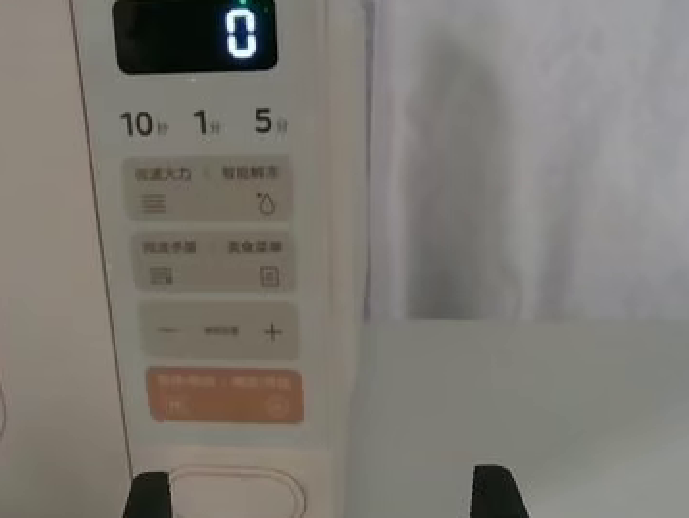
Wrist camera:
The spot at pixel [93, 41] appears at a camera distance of 24 centimeters.
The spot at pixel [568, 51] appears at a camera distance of 57 centimeters.
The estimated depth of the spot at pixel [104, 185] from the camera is 25 centimeters.
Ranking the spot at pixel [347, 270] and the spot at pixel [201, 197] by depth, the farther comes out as the spot at pixel [347, 270].
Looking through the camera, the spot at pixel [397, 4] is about 56 centimeters away.
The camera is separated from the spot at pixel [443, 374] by 47 centimeters.
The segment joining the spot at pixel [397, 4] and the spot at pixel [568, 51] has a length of 13 centimeters.
